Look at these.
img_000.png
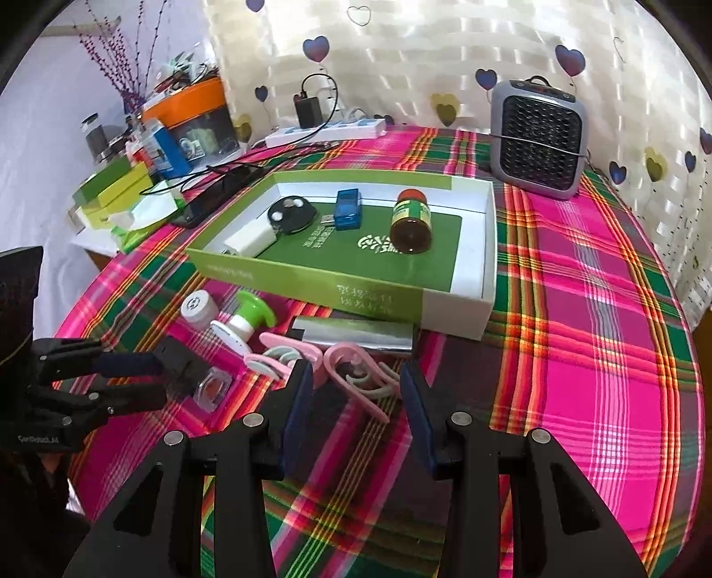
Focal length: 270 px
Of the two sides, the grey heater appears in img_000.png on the right.
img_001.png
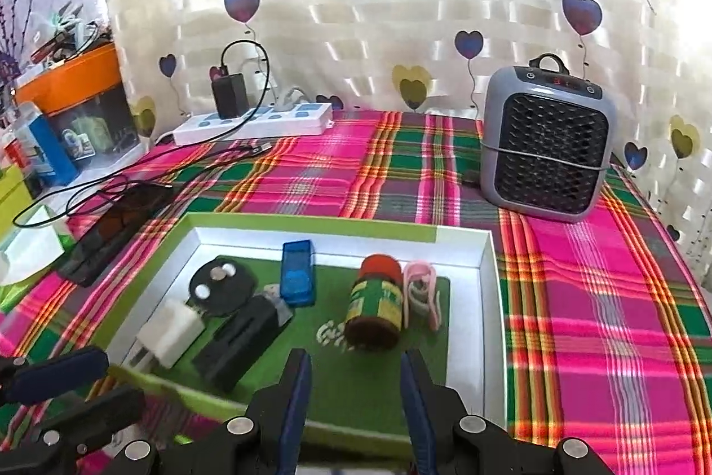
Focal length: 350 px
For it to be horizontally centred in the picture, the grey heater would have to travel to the left.
